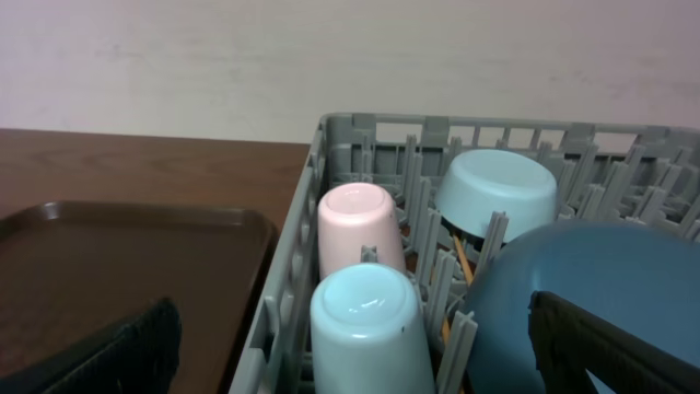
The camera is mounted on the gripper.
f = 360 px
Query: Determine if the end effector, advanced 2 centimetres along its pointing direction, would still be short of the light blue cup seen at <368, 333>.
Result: yes
